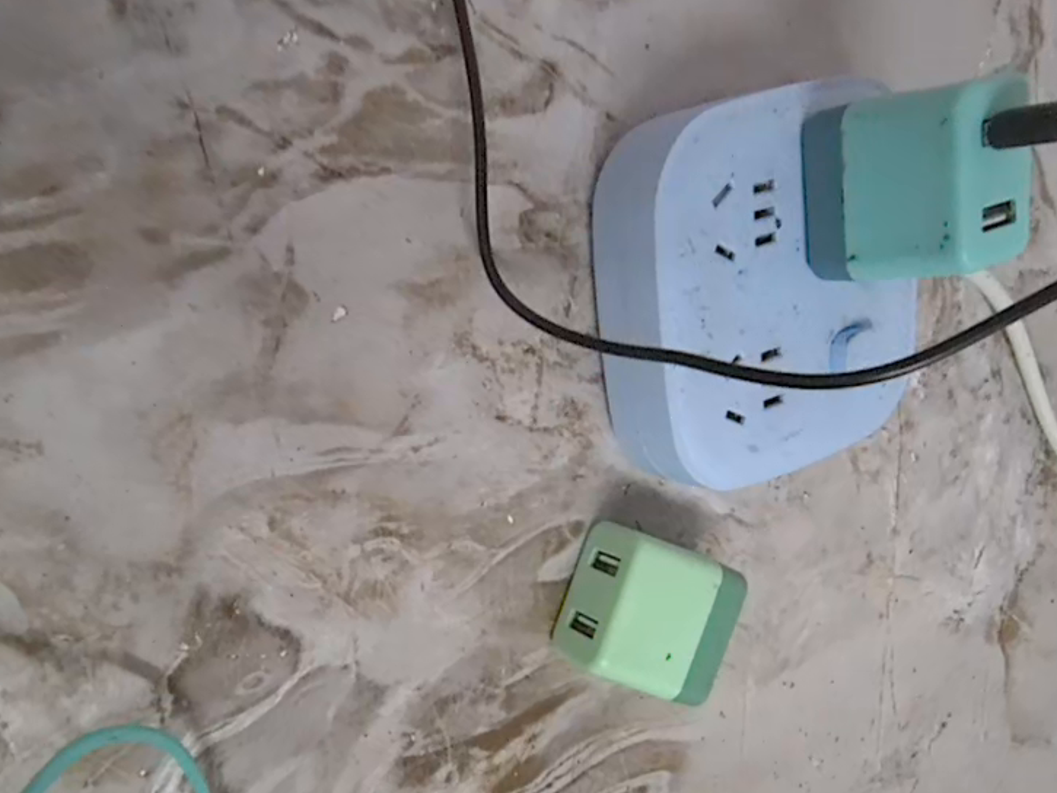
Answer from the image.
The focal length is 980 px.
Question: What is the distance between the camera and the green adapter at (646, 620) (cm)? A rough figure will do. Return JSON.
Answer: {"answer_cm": 28}

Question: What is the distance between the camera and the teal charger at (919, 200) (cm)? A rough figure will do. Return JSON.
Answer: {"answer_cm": 23}

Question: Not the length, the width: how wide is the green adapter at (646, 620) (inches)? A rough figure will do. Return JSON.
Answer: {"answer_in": 2}

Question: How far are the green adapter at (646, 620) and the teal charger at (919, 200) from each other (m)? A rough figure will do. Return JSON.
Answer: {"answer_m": 0.12}

